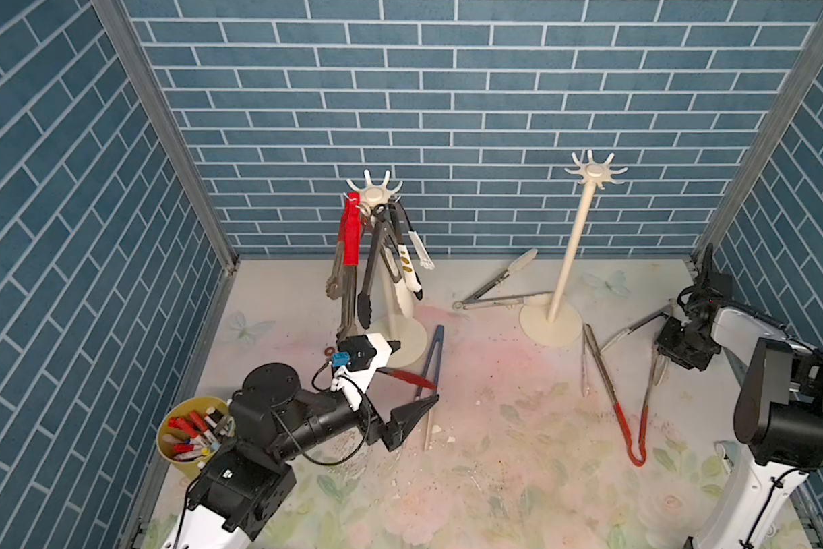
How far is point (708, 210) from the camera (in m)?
1.18
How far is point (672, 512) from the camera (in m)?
0.85
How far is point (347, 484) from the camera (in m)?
0.88
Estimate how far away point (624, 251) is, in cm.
126.9
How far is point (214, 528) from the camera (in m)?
0.48
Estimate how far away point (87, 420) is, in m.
0.78
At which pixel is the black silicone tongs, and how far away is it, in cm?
(387, 221), 75.9 cm
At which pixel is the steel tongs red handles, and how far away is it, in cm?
(594, 344), 105.7 cm
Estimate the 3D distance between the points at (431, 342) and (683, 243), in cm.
69.0
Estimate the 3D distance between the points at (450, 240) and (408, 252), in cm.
44.2
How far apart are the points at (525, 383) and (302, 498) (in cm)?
47.2
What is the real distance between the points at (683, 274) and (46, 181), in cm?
126.4
